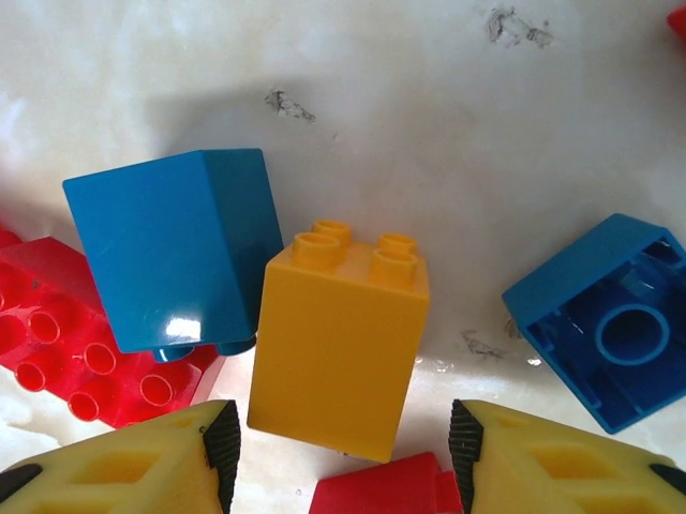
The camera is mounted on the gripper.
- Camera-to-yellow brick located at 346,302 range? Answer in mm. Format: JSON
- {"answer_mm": 79}
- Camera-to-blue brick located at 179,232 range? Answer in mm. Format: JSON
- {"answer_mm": 82}
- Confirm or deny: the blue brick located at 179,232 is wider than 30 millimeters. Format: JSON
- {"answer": true}
